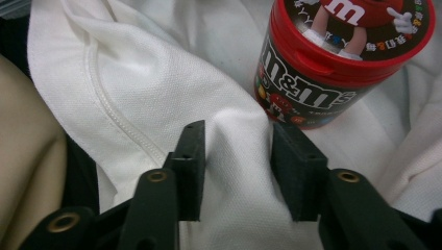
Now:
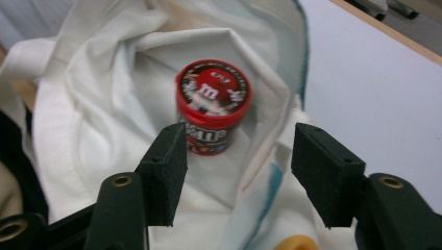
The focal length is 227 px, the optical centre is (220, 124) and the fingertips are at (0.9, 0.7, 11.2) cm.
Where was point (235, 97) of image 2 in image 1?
[402, 24]
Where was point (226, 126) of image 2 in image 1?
[367, 84]
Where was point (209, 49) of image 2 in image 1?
out of view
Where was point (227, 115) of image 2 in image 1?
[381, 60]
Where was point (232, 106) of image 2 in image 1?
[394, 44]
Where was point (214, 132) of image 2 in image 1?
[335, 94]
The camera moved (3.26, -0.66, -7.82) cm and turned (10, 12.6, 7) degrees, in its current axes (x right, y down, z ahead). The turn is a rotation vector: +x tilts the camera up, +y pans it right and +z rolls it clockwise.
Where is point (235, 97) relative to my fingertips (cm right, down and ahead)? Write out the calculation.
In image 1: (402, 24)
Lens distortion: small
Without the rotation = (402, 24) rotated by (-10, -12.6, -7) degrees = (315, 63)
Disparity in x = 315 - 235 = 80 px
Pixels from centre = 315 - 220 = 95 px
Depth = (focal length * move right - pixels from centre * move ahead) / disparity = (227 * 3.26 - 95 * (-7.82)) / 80 = (740.02 - (-742.9)) / 80 = 1482.92 / 80 = 18.5 cm
Right of the camera = (x - centre x) * depth / focal length = (235 - 220) * 18.5 / 227 = 1.2 cm
Down from the camera = (y - centre y) * depth / focal length = (97 - 124) * 18.5 / 227 = -2.2 cm
Offset = (right, down, depth) - fingertips = (1.2, -2.2, 18.5) - (0.9, 0.7, 11.2) = (0.3, -2.9, 7.3) cm
Between the fingers? no
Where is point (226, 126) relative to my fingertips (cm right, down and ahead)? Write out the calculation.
In image 1: (367, 84)
Lens distortion: small
Without the rotation = (367, 84) rotated by (-10, -12.6, -7) degrees = (299, 113)
Disparity in x = 299 - 226 = 73 px
Pixels from centre = 299 - 220 = 79 px
Depth = (focal length * move right - pixels from centre * move ahead) / disparity = (227 * 3.26 - 79 * (-7.82)) / 73 = (740.02 - (-617.78)) / 73 = 1357.8 / 73 = 18.6 cm
Right of the camera = (x - centre x) * depth / focal length = (226 - 220) * 18.6 / 227 = 0.5 cm
Down from the camera = (y - centre y) * depth / focal length = (126 - 124) * 18.6 / 227 = 0.2 cm
Offset = (right, down, depth) - fingertips = (0.5, 0.2, 18.6) - (0.9, 0.7, 11.2) = (-0.4, -0.5, 7.4) cm
Between the fingers? no
